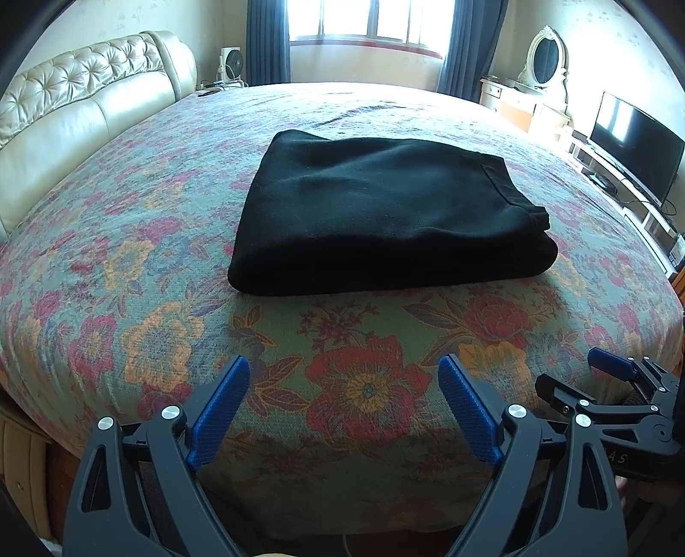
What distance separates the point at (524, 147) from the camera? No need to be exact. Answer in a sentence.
Relative to the camera, the point at (524, 147) sits at a depth of 61 cm.
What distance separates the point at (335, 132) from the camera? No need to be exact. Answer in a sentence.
Relative to the camera, the point at (335, 132) sits at a depth of 45 cm.
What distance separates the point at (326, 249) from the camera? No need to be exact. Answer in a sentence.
Relative to the camera, the point at (326, 249) sits at a depth of 16 cm.
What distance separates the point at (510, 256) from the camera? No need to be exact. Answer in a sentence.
Relative to the camera, the point at (510, 256) sits at a depth of 18 cm.
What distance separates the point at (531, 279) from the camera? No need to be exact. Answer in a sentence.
Relative to the camera, the point at (531, 279) sits at a depth of 20 cm.
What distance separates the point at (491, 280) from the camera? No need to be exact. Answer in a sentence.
Relative to the camera, the point at (491, 280) sits at a depth of 19 cm.
